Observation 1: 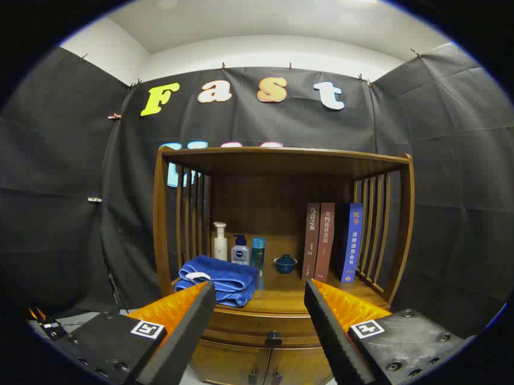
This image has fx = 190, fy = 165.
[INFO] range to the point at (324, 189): 69 cm.
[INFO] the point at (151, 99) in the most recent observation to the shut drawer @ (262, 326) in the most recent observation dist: 173 cm.
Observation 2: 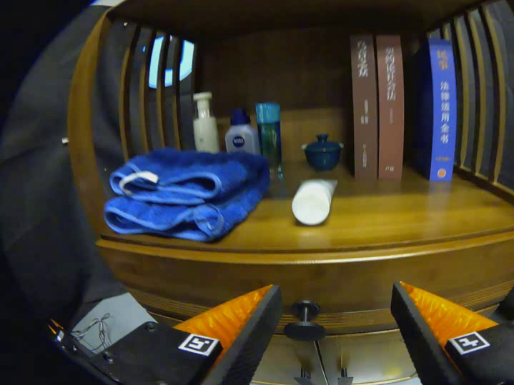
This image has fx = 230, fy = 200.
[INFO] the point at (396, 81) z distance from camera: 26 cm.
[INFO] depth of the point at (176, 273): 21 cm.
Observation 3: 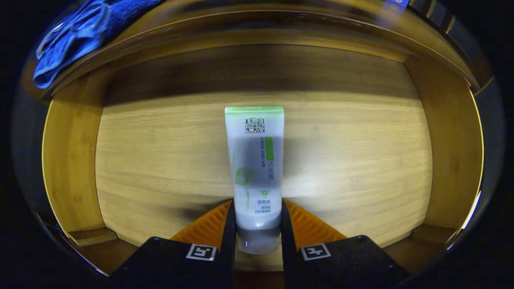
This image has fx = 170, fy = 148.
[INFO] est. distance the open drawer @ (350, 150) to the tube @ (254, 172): 10 cm.
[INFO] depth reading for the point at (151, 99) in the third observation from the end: 121 cm.
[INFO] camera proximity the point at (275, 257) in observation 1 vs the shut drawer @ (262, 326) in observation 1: The shut drawer @ (262, 326) in observation 1.
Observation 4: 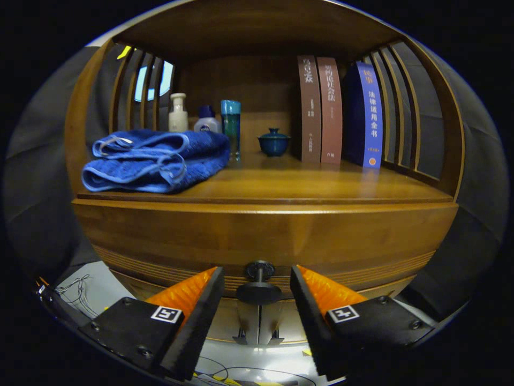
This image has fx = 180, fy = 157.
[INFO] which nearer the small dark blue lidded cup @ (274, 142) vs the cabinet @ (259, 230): The cabinet.
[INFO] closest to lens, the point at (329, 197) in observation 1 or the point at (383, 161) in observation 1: The point at (383, 161) in observation 1.
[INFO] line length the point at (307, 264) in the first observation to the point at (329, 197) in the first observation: 31 cm.
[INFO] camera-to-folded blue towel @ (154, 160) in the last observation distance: 15 cm.
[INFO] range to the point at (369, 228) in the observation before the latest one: 14 cm.
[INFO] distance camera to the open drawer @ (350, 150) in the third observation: 15 cm.
